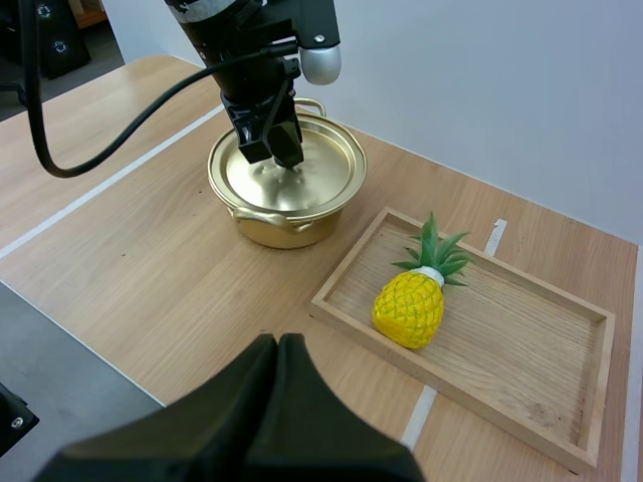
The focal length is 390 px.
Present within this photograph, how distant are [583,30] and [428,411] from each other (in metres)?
0.388

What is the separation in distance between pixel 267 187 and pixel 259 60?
0.437 feet

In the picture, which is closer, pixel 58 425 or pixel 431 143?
pixel 431 143

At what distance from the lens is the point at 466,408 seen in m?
0.337

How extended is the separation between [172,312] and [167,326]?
15mm

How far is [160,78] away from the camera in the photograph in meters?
0.653

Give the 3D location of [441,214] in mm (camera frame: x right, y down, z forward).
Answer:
(145, -38, 491)

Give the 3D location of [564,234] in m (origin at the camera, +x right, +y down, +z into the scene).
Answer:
(0.297, -0.013, 0.482)

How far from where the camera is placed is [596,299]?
0.422m

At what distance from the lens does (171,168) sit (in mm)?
514

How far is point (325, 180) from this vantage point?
0.411 m

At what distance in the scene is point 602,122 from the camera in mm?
414

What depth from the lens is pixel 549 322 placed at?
39.0cm

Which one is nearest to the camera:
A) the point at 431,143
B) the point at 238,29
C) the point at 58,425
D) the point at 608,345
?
the point at 238,29

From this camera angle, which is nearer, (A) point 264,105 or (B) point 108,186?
(A) point 264,105

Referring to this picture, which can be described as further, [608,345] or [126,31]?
[126,31]

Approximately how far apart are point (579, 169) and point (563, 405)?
277mm

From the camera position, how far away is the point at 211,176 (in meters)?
0.402

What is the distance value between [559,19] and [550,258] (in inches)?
9.91

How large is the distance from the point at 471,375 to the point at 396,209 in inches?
8.63

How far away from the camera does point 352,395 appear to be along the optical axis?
340 millimetres

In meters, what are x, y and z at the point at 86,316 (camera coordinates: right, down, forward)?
(-0.230, 0.070, 0.372)

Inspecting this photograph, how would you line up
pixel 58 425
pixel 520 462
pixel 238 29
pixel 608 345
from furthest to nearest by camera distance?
pixel 58 425, pixel 608 345, pixel 520 462, pixel 238 29
